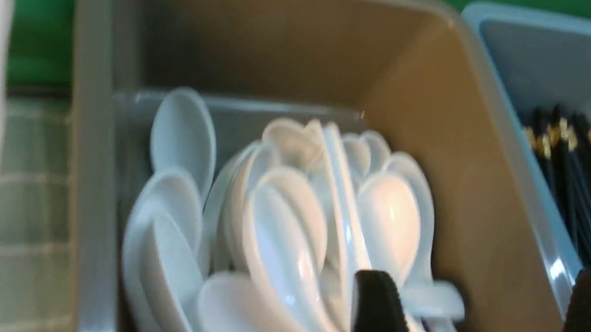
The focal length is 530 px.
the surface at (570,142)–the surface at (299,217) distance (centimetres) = 29.2
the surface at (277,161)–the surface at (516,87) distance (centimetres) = 24.2
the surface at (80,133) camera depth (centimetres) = 18.4
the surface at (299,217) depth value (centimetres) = 22.8
